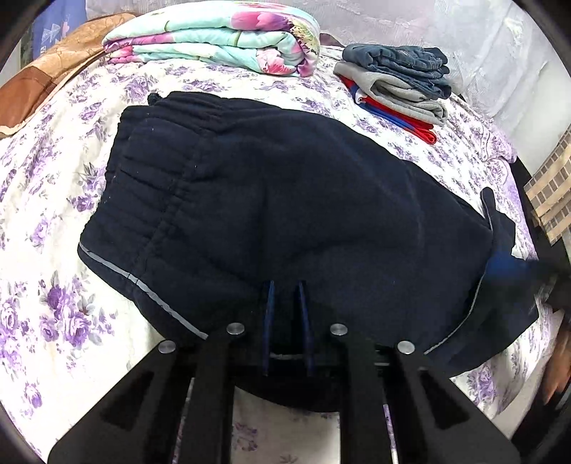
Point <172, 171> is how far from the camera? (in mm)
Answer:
103 mm
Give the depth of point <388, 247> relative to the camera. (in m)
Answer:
0.137 m
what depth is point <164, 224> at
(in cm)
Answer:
10.0 cm
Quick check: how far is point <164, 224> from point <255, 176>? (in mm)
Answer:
55 mm
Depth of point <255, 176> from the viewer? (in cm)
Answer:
11.8 cm
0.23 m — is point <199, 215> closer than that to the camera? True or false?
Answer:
true
